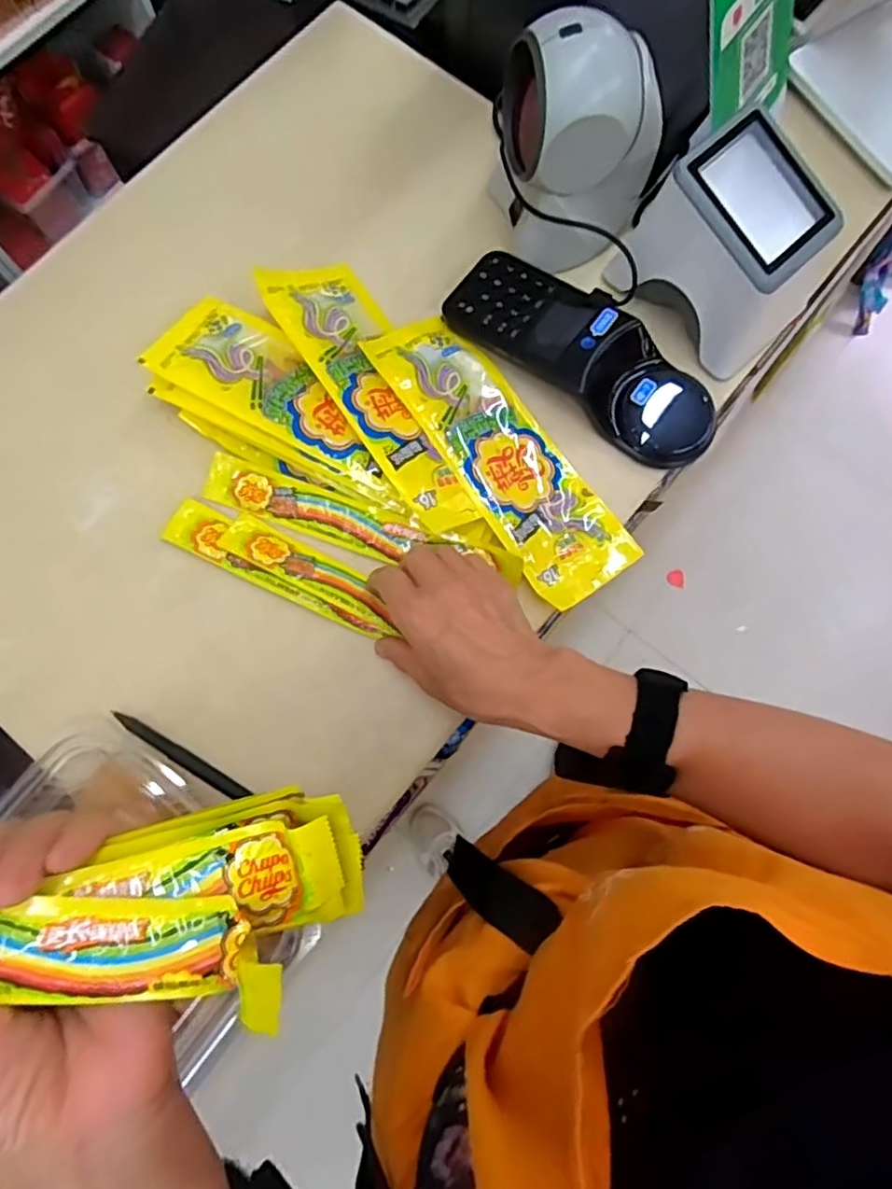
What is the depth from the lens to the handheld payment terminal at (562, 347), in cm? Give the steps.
Edge pixels: (470, 270), (711, 442)
Actual span parallel to the image plane ≈ 22.3 cm
Span in pixels = √((711 - 470)² + (442 - 270)²) = 296 px
Focal length ≈ 640 px
Distance from the camera = focal length × actual span / span in pixels = 640 × 22.3 / 296 = 48.2 cm
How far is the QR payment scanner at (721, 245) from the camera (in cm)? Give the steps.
Edge pixels: (638, 297), (796, 153)
Actual span parallel to the image plane ≈ 15.2 cm
Span in pixels = √((796 - 638)² + (297 - 153)²) = 214 px
Distance from the camera = focal length × actual span / span in pixels = 640 × 15.2 / 214 = 45.5 cm
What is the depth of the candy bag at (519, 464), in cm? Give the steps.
Edge pixels: (397, 328), (597, 591)
Actual span parallel to the image plane ≈ 24.2 cm
Span in pixels = √((597 - 397)² + (591 - 328)²) = 330 px
Distance from the camera = focal length × actual span / span in pixels = 640 × 24.2 / 330 = 46.9 cm
